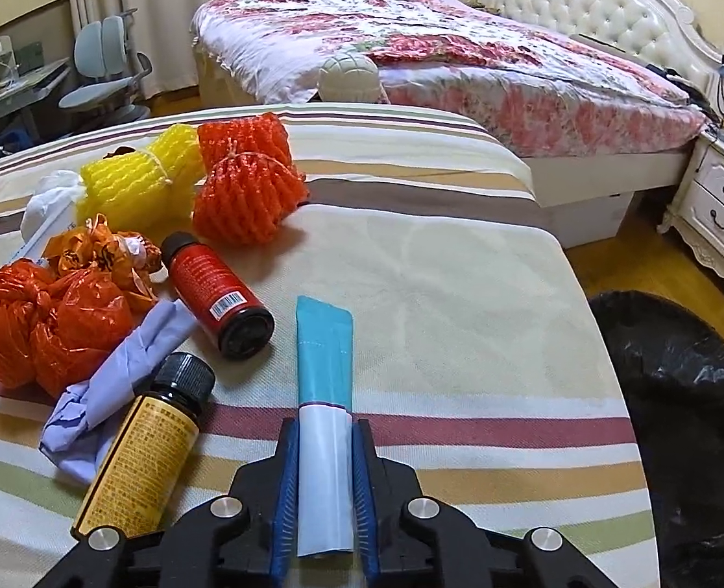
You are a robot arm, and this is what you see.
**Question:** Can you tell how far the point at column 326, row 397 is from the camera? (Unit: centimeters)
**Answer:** The depth is 11.8 cm.

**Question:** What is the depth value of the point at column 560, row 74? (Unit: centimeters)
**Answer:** Close to 76.2 cm.

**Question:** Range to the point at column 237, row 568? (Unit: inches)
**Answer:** It's roughly 2.2 in from the lens.

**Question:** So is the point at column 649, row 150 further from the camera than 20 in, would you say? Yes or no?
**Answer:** yes

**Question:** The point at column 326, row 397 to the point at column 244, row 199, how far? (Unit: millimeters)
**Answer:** Just about 97 mm.

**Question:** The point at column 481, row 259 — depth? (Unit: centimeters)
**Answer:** Depth: 19.6 cm.

